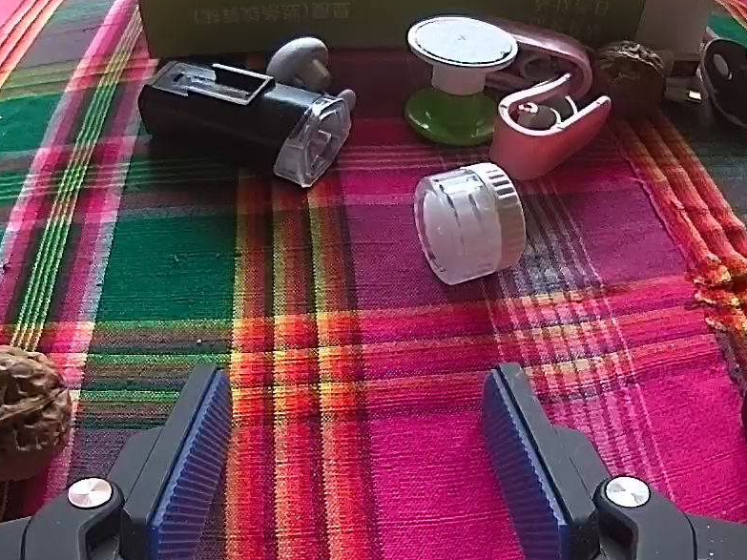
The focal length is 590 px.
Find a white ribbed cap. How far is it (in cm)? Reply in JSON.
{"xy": [471, 223], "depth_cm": 13.1}
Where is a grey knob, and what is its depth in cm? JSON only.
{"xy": [299, 57], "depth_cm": 18.2}
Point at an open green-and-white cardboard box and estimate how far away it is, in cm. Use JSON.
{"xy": [412, 1], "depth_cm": 20.7}
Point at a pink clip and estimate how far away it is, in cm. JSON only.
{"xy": [547, 125], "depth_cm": 17.8}
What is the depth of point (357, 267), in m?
0.15
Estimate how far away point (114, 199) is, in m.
0.17
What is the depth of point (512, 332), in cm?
13.7
